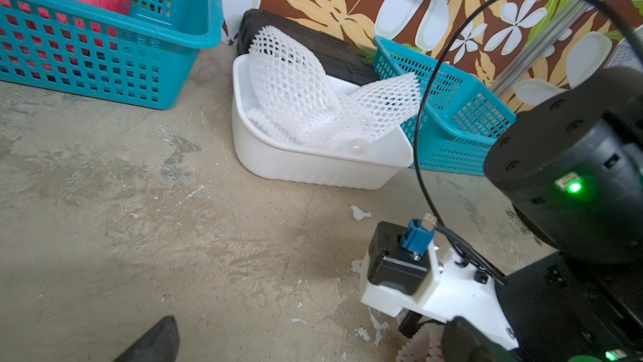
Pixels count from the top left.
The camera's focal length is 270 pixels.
### Depth estimate for the white tray at pixel (273, 159), please.
28.2cm

### How do I reposition the tool tip sideways and up or down so it's aimed at the teal basket at pixel (7, 32)?
24.0cm left; 8.9cm up

### Which direction and how far sideways to align the fingertips with the white tray at pixel (273, 159)?
4.1cm left

### The teal basket at pixel (7, 32): how far in front of the fingers, along the direction the hand points?
17.6cm

